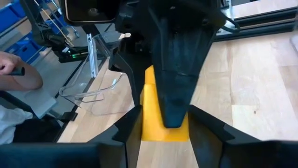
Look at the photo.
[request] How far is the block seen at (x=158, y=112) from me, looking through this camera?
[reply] I'd estimate 10 centimeters.
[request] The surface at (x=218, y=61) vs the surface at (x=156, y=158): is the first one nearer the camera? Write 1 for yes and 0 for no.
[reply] 0
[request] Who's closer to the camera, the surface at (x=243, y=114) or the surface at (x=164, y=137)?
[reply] The surface at (x=164, y=137), by the look of it.
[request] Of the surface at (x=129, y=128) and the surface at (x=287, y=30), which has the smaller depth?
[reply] Should be the surface at (x=129, y=128).
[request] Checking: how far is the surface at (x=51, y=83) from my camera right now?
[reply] I'd say 247 centimeters.
